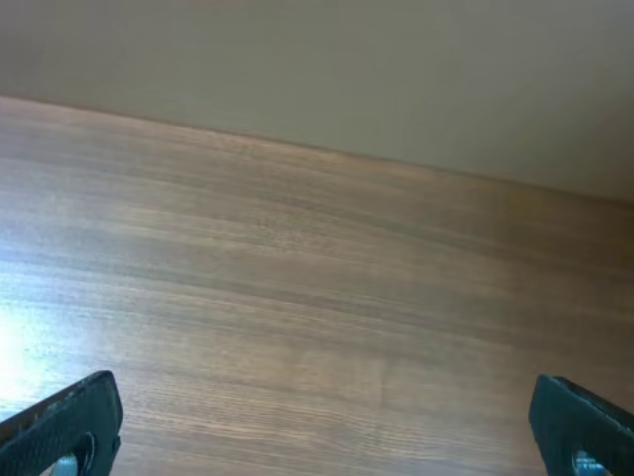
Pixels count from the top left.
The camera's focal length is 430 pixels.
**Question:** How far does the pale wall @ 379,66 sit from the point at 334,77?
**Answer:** 5.4 cm

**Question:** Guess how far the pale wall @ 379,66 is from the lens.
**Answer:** 47.5 cm

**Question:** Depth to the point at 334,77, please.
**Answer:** 49.7 cm

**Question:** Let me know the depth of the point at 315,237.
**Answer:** 55.1 cm

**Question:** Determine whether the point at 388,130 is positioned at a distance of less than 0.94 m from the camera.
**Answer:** Yes

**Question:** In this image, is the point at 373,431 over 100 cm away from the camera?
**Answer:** No

